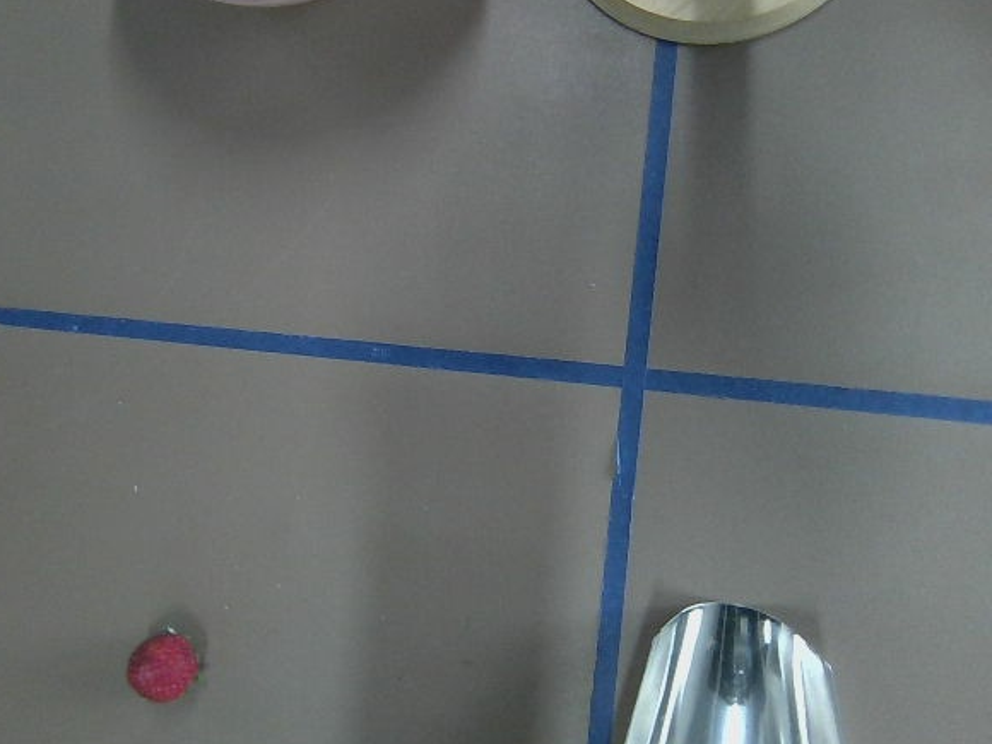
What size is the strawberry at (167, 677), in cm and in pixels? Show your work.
Physical size: about 2.9 cm
Opposite edges: (149, 641), (177, 697)
Apparent size = sqrt((177 - 149)^2 + (697 - 641)^2) = 63 px
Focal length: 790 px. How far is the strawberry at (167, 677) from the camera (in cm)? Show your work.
Depth = focal length * physical size / apparent size = 790 * 2.9 / 63 = 36.4 cm
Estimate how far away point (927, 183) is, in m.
0.340
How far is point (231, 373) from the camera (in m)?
0.396
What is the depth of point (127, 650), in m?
0.395
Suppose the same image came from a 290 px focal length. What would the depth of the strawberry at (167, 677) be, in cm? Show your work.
Depth = focal length * physical size / apparent size = 290 * 2.9 / 63 = 13.3 cm
